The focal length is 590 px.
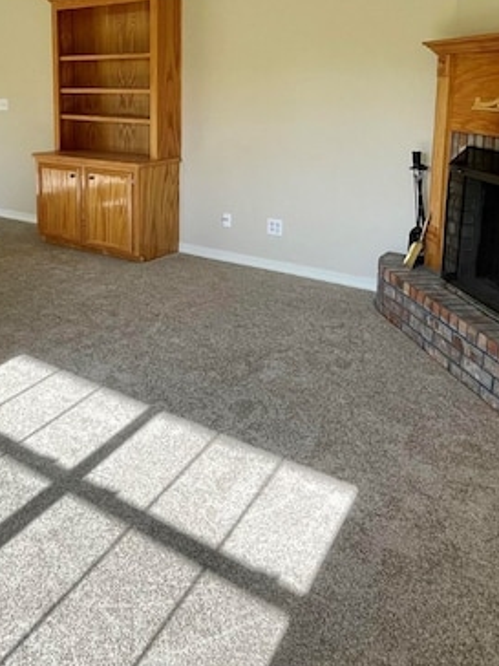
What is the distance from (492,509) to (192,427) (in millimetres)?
1115

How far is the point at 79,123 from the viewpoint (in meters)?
5.22

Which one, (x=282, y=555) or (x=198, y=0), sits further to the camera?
(x=198, y=0)

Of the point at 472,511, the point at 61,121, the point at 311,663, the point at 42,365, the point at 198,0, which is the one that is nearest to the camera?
the point at 311,663

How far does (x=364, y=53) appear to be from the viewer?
3848 millimetres

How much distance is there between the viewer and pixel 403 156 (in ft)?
13.1

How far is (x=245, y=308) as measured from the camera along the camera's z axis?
3.99 meters

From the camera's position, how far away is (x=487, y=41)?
299cm

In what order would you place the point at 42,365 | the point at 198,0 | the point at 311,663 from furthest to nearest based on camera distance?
the point at 198,0
the point at 42,365
the point at 311,663

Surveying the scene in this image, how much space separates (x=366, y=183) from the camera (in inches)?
165

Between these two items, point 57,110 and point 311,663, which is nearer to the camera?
point 311,663

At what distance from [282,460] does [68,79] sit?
412 centimetres

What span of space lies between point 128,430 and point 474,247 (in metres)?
2.14

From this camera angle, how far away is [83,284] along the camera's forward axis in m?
4.27

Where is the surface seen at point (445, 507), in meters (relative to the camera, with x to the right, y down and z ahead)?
(0.64, 0.54, 2.42)

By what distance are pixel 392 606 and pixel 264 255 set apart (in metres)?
3.10

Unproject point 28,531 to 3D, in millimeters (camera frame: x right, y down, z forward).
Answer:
(-748, 616, 2095)

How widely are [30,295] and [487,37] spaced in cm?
320

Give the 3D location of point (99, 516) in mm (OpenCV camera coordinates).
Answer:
(-534, 584, 2196)

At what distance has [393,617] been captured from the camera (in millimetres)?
1986

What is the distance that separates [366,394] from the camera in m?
3.09

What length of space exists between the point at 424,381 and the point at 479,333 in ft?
1.18

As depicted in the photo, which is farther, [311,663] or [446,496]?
[446,496]
